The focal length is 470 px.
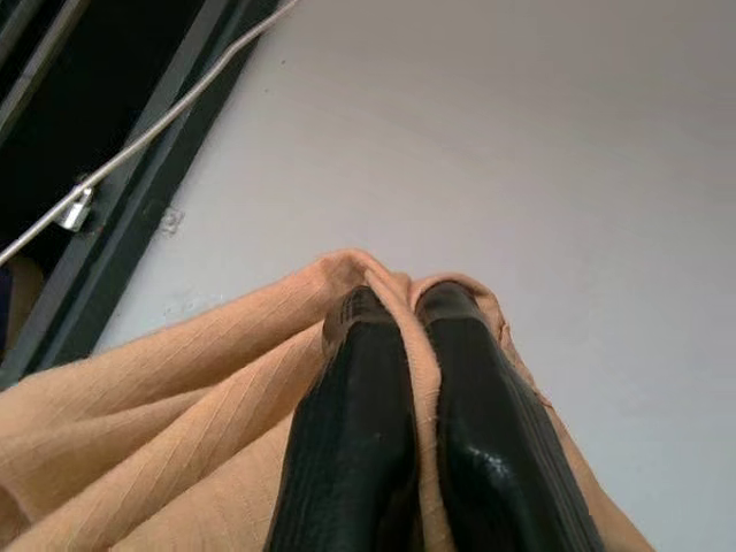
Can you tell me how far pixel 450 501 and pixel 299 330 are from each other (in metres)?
0.052

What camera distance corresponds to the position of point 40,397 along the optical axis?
0.102m

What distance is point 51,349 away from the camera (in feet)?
2.117

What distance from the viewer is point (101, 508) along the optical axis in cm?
8.1

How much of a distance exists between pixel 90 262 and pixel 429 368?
72.0 cm

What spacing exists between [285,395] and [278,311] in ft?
0.062

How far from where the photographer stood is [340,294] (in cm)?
10.0

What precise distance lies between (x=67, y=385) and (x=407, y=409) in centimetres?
8.3

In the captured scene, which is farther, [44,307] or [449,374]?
[44,307]

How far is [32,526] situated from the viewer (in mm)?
90

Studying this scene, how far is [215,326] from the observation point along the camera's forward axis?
0.335 ft

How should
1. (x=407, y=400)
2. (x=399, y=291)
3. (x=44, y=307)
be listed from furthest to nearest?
(x=44, y=307)
(x=399, y=291)
(x=407, y=400)

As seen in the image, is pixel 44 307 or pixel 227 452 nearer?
pixel 227 452

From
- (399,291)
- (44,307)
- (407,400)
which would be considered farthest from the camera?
(44,307)

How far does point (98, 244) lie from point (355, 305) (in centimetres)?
69.9

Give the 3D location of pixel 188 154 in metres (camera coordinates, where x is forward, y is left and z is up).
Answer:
(0.690, 0.264, 0.172)

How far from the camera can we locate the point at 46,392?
103 mm

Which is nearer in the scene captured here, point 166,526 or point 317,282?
point 166,526

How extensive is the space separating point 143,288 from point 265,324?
62.4 cm

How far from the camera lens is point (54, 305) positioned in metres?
0.644

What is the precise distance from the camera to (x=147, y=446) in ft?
0.285

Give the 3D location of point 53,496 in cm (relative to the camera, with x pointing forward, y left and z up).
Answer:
(9.8, 6.5, -4.7)

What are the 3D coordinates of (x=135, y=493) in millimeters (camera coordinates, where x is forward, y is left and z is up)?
(82, 41, -39)
